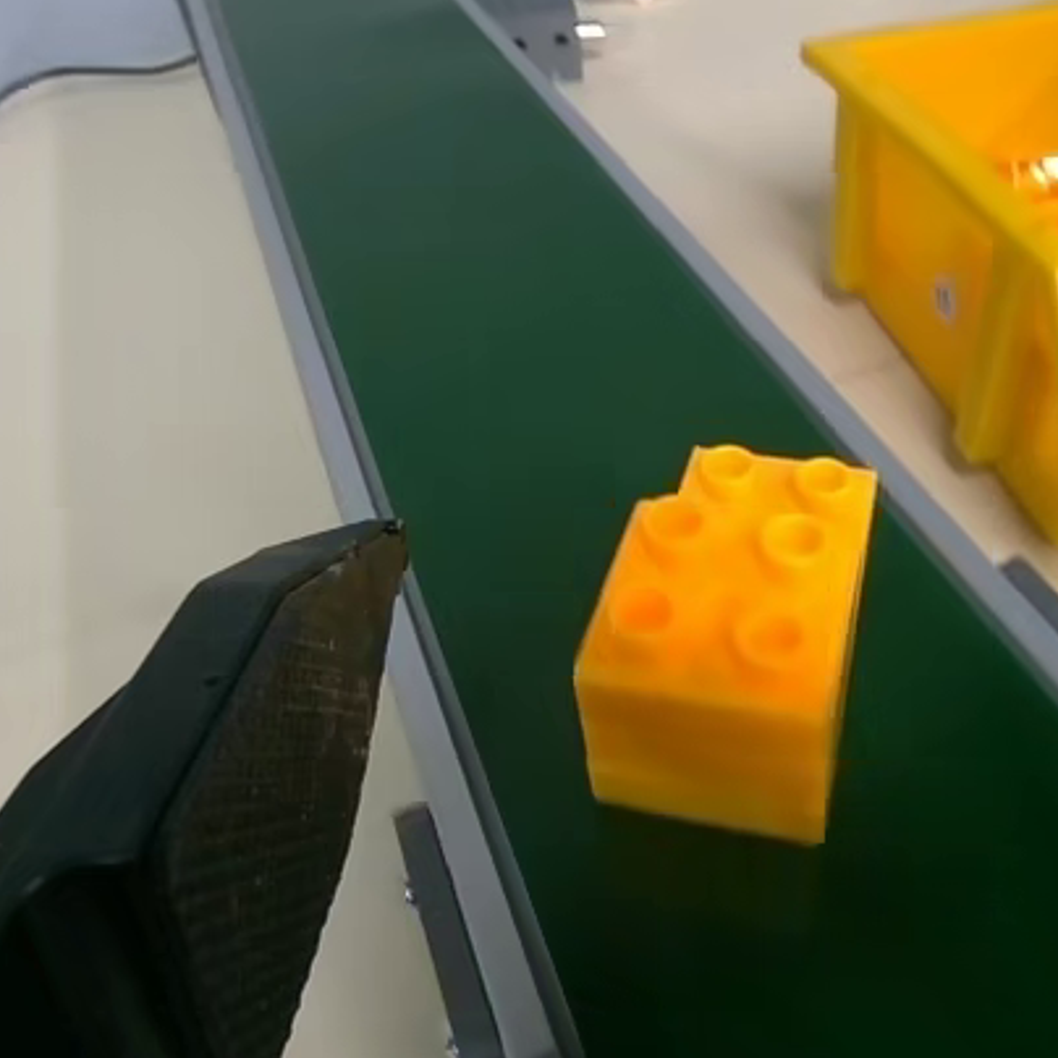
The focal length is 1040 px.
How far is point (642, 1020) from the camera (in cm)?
10.6
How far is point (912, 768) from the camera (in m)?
0.128
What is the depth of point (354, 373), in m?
0.196
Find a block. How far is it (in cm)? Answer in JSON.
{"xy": [713, 663], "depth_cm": 11.2}
